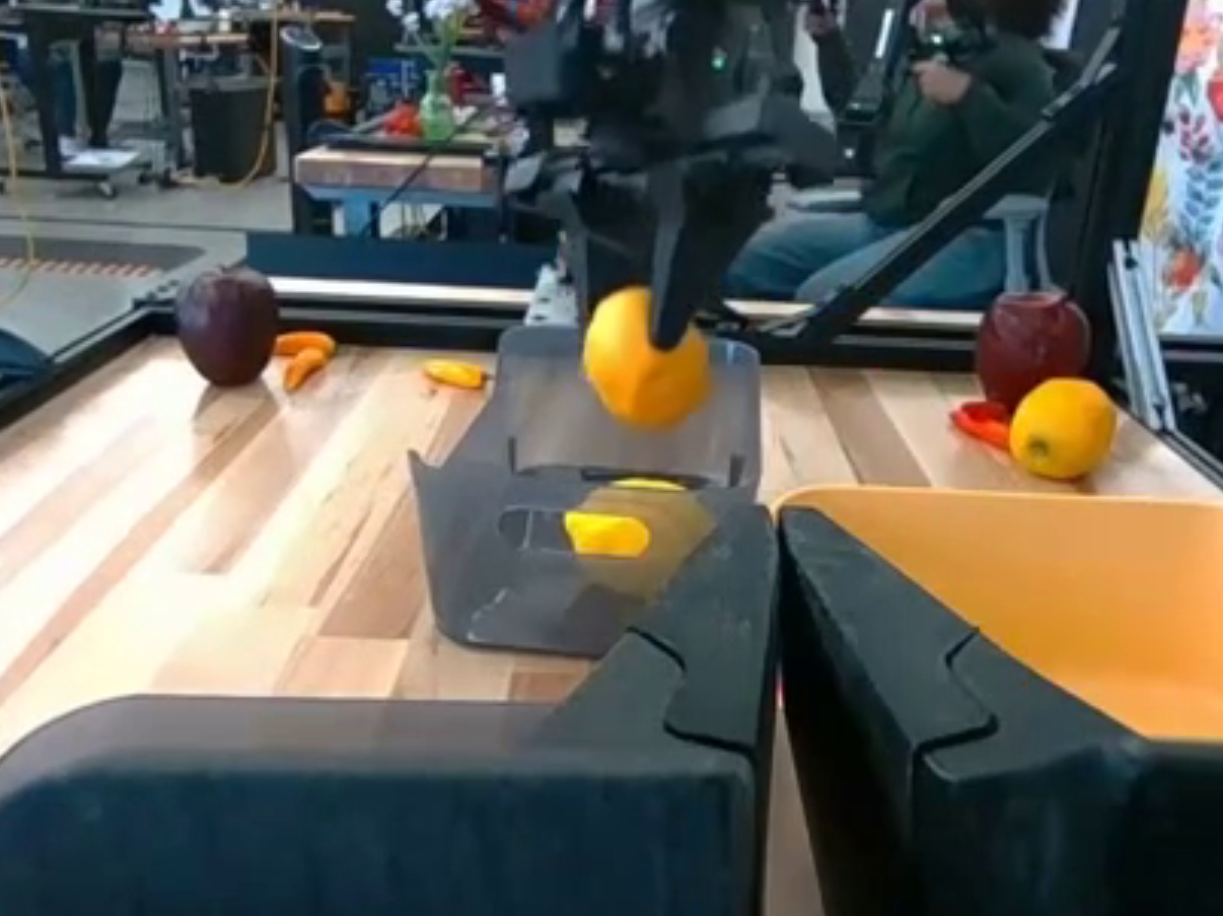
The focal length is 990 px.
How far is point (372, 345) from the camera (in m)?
0.755
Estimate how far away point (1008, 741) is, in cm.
5.9
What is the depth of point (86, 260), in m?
3.977
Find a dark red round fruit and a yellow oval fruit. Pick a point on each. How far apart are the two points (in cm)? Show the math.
Dark red round fruit: at (223, 311), depth ≈ 63.6 cm
Yellow oval fruit: at (1069, 418), depth ≈ 59.2 cm
Gap in the image plane ≈ 53.5 cm
Depth gap = 63.6 − 59.2 = 4.4 cm
Straight-line distance = √(gap in the image plane² + depth gap²) = √(53.5² + 4.4²) = 53.7 cm
